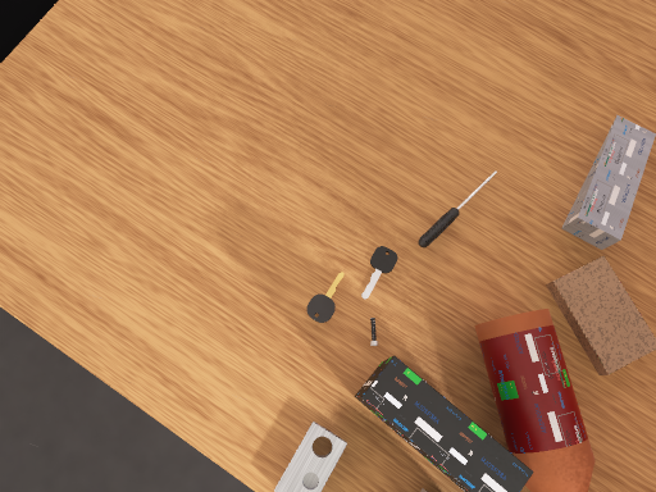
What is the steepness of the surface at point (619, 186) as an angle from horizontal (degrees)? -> 15
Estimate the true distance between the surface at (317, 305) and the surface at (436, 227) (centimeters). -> 14
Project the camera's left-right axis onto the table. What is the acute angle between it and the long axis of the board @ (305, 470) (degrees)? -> 59
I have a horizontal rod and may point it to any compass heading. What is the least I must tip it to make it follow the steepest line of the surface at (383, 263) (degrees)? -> 0
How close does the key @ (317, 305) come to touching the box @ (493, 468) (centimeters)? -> 6
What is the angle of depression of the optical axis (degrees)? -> 75
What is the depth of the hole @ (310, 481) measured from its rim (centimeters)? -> 1
